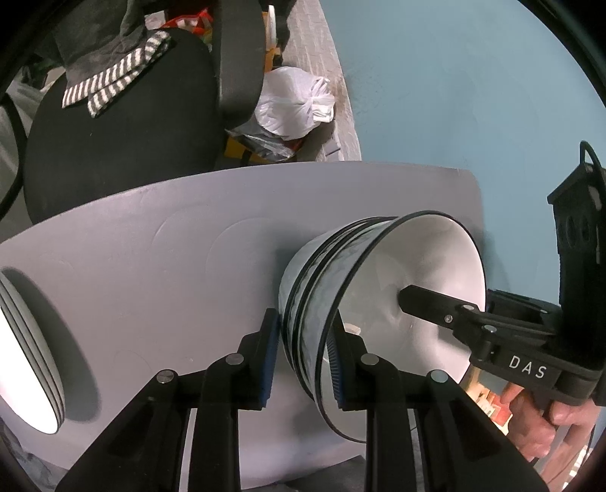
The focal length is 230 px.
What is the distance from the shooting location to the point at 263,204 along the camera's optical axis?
0.15 m

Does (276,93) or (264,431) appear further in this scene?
(276,93)

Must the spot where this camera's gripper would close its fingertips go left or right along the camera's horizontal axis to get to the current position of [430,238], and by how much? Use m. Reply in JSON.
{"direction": "right", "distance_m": 0.066}

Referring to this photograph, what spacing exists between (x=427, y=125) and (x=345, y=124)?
244 mm

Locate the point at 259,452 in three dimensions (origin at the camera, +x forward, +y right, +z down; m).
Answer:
(0.187, -0.047, 0.221)

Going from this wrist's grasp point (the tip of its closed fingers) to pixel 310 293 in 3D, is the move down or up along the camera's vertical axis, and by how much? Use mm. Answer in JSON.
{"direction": "up", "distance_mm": 19}

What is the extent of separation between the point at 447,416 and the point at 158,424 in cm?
8.0

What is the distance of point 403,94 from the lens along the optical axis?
29.7 centimetres

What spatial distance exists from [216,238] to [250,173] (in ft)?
0.16

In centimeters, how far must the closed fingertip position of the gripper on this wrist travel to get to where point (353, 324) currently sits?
3.3

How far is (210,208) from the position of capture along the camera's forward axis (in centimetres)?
14.1

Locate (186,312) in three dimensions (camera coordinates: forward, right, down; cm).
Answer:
(14.6, -8.0, 4.1)

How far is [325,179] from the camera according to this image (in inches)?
6.43

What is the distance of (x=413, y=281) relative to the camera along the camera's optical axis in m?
0.13

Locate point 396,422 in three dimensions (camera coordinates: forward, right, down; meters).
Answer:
(0.045, 0.025, 0.044)

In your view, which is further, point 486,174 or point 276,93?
point 276,93

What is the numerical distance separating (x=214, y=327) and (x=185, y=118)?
336 mm

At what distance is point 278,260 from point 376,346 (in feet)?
0.29

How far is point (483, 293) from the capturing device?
0.330ft

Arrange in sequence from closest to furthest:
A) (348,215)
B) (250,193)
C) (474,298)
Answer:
(474,298) < (250,193) < (348,215)

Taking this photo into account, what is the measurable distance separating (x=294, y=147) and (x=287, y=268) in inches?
20.92

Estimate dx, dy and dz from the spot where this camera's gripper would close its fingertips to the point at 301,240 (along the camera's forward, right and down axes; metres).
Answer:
(0.034, 0.000, -0.045)

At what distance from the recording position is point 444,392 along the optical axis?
0.170 ft

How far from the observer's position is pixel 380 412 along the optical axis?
0.162 feet

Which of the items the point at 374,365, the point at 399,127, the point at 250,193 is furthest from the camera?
the point at 399,127

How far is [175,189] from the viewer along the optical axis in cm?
13.1

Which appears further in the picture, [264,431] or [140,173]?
[140,173]
